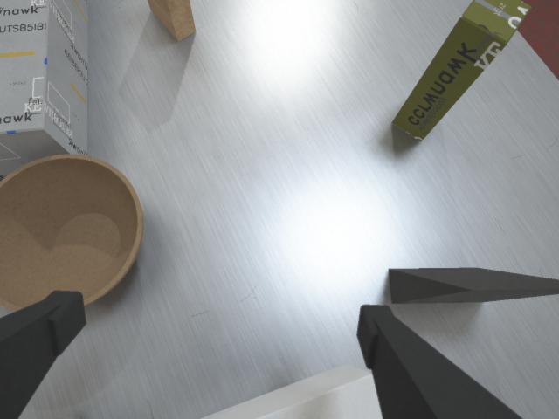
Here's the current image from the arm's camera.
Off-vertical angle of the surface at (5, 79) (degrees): 90
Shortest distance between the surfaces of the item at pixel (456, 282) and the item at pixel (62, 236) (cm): 14
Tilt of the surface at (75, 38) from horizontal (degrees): 90
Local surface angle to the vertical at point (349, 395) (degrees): 90
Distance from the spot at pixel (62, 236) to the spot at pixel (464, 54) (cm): 24
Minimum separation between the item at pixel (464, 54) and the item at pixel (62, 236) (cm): 17
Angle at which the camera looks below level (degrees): 72
